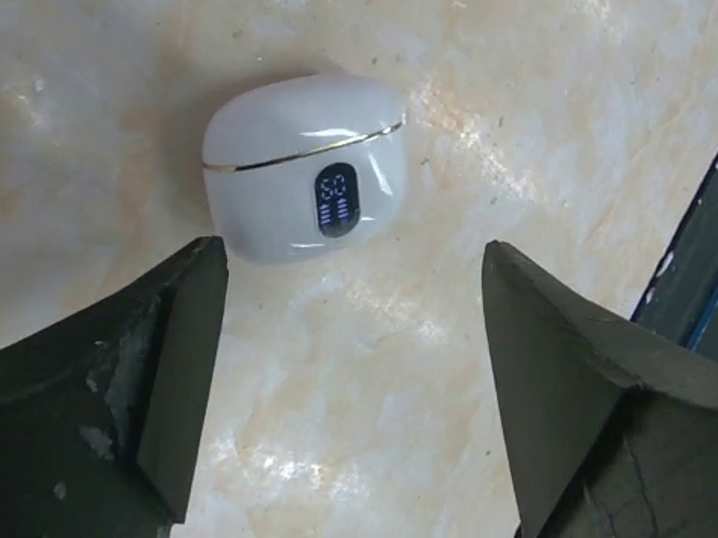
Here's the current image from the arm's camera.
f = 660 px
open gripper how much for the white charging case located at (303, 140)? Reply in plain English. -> Best guess: 2.0 inches.
